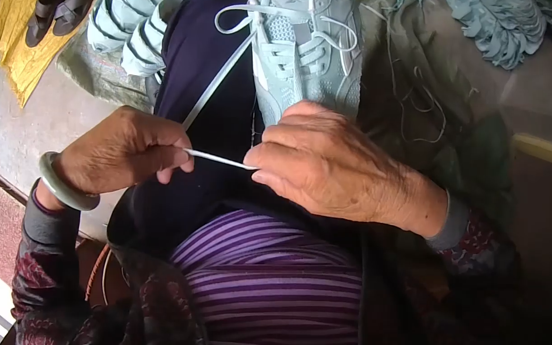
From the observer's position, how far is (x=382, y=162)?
214mm

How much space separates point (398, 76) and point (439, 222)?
2.121ft

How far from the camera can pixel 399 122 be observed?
76.6cm

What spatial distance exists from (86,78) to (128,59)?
0.670ft

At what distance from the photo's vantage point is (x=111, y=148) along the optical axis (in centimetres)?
19.5

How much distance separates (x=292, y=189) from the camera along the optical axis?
232 millimetres

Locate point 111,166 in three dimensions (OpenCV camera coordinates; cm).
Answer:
(-13.4, -0.7, 20.0)

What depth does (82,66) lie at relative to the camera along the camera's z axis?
60.3 centimetres

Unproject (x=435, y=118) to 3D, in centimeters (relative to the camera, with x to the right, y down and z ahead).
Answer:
(49.6, -17.8, 75.7)

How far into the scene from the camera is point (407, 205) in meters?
0.210

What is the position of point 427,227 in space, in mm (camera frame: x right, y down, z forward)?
(134, 46, 216)

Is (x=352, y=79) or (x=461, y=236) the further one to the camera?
(x=352, y=79)

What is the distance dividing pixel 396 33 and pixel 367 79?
6.55 inches

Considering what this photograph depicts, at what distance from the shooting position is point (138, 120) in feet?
0.686

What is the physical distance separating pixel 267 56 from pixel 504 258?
336mm

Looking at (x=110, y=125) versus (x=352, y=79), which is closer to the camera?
(x=110, y=125)

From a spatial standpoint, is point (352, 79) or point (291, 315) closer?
point (291, 315)

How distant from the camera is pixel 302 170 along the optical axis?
199mm

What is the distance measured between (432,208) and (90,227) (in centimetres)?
92.6

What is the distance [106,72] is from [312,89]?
65.1 centimetres

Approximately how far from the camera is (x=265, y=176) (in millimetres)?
241
